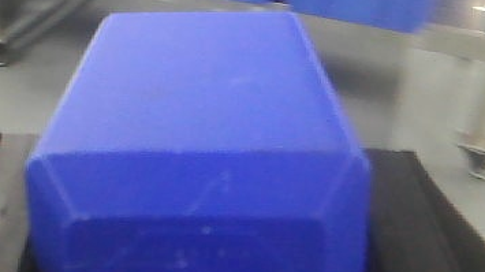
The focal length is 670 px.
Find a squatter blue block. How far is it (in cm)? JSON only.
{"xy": [196, 114], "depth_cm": 9.5}
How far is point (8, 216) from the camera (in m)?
0.094
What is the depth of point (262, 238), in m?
0.080
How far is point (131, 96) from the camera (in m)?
0.102
